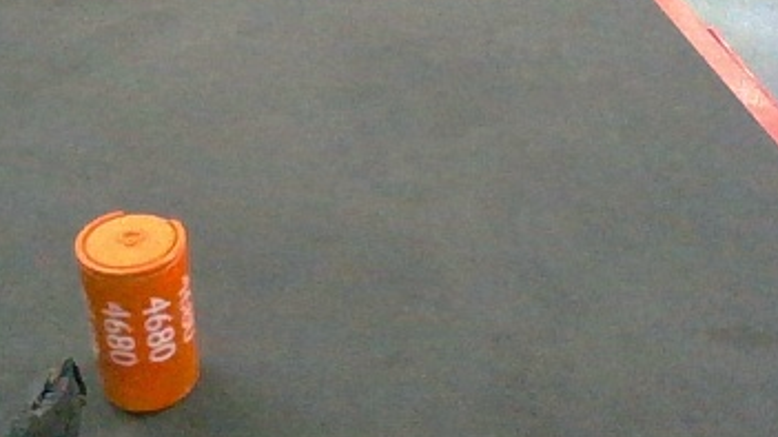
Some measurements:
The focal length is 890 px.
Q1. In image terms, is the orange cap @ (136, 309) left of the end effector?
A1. yes

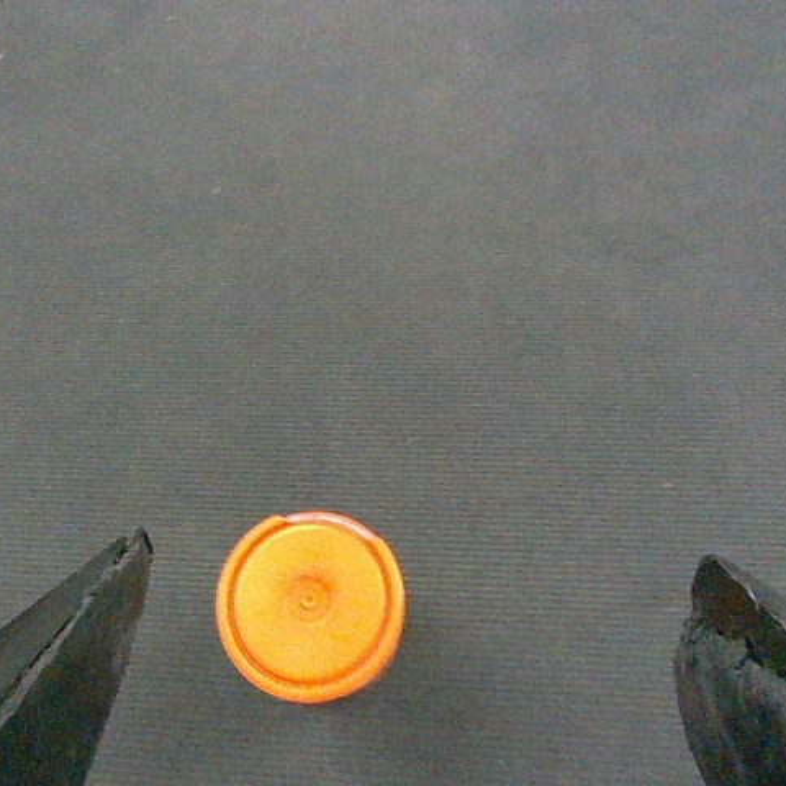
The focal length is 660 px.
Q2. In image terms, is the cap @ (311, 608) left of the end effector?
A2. yes

